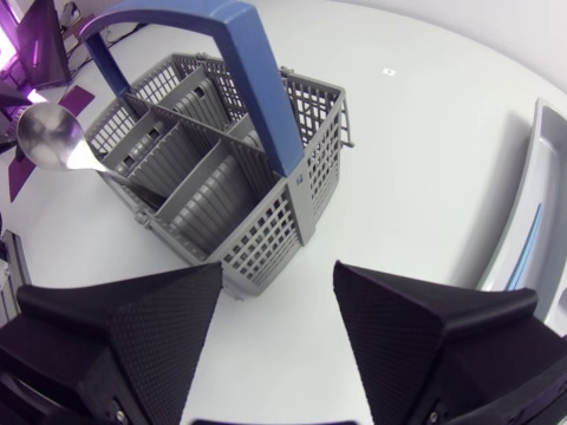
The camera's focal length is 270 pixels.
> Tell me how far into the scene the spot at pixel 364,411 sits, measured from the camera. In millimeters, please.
172 millimeters
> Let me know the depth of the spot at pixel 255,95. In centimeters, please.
10.6 centimeters
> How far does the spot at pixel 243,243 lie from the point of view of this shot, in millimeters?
156 millimeters
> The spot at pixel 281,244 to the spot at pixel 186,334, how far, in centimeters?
13.3 centimeters
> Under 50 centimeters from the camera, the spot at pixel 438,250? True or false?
true
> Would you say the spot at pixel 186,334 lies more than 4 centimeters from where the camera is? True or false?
true
